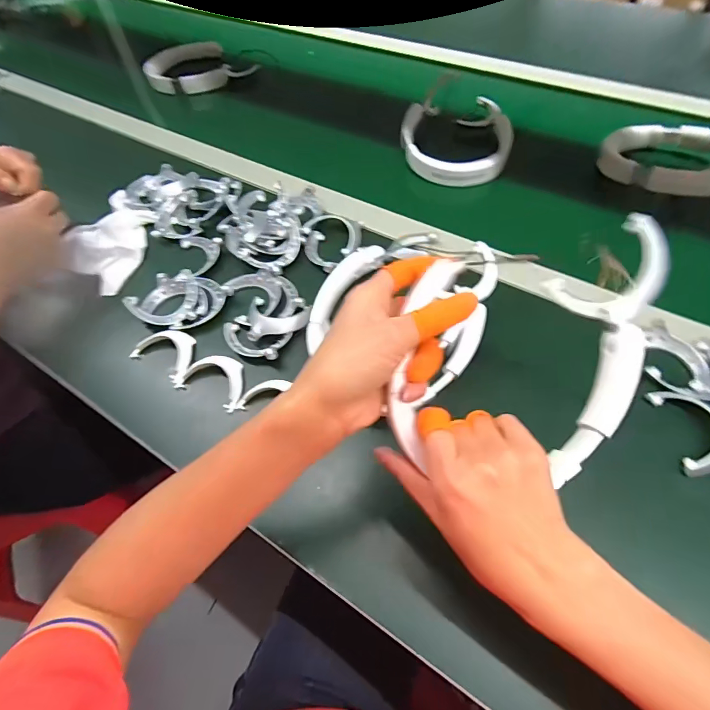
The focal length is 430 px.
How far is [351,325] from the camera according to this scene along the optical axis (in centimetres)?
24.2

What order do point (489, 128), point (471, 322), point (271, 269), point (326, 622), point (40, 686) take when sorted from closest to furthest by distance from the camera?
point (40, 686) < point (471, 322) < point (271, 269) < point (326, 622) < point (489, 128)

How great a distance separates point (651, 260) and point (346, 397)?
21.5 centimetres

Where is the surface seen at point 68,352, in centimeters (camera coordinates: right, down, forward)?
(-37.7, -0.3, 56.2)

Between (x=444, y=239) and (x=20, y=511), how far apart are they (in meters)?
0.802

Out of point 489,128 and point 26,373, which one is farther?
point 489,128

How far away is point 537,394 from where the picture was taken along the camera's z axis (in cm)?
39.6

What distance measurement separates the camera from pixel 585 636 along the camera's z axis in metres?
0.216

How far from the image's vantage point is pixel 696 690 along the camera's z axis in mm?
202

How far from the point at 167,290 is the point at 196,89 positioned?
0.481 meters

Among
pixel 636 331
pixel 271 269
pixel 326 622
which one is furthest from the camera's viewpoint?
pixel 326 622

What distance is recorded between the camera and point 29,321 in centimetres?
49.6

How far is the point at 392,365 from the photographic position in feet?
0.781

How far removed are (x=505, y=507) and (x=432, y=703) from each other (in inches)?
15.89

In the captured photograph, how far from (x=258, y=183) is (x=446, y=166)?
0.842ft

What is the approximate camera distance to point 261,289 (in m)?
0.492

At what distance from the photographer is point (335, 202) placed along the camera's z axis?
1.808 feet

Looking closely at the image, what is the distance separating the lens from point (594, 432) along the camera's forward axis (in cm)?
28.2

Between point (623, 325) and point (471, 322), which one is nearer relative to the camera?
point (623, 325)

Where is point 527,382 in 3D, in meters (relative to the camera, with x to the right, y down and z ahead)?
(0.163, 0.026, 0.403)

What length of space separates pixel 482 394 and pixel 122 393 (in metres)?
0.544

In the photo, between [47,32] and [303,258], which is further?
[47,32]

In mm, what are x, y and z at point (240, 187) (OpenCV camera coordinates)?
(-159, -234, 597)
